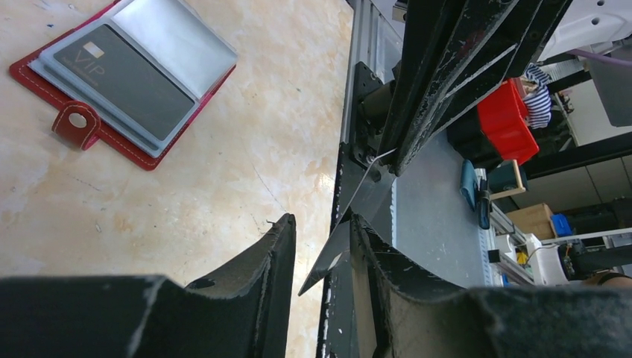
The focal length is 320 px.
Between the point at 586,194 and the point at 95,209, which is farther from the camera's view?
the point at 586,194

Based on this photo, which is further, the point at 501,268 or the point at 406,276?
the point at 501,268

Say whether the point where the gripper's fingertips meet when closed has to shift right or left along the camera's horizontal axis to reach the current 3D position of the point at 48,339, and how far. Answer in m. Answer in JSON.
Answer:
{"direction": "left", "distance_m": 0.025}

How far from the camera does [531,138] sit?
706mm

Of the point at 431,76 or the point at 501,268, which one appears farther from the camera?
the point at 501,268

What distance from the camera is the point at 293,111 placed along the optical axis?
397mm

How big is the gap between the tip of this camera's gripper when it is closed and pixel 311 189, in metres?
0.232

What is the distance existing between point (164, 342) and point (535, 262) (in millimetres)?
1110

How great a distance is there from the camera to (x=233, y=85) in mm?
339

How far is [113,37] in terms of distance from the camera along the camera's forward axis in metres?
0.245

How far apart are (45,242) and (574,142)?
5.802m

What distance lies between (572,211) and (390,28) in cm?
505.4

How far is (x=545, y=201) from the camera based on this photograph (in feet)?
14.649

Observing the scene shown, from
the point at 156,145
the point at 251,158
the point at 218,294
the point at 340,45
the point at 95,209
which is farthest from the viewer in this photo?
the point at 340,45

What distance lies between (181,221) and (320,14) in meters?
0.407

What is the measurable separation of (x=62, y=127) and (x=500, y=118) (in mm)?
761

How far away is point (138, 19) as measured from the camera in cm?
26.5

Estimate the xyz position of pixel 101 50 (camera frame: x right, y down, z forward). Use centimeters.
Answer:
(-16.3, -9.5, 23.6)

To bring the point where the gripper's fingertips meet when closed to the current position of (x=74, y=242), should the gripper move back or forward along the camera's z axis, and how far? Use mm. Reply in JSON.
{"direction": "forward", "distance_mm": 54}

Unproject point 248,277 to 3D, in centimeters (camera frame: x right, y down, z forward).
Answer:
(-1.8, 2.4, 7.7)

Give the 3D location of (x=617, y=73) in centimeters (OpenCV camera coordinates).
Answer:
(76.3, -27.1, 82.0)

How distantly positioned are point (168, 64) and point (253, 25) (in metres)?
0.149

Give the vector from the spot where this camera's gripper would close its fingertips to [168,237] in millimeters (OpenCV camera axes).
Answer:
(-118, 26, 97)

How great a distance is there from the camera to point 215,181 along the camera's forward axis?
0.290 metres

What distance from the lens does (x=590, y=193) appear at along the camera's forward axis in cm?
422.1

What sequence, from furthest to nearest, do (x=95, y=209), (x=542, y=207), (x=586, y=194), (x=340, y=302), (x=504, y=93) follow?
(x=586, y=194) → (x=542, y=207) → (x=504, y=93) → (x=340, y=302) → (x=95, y=209)

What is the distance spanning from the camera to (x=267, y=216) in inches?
12.69
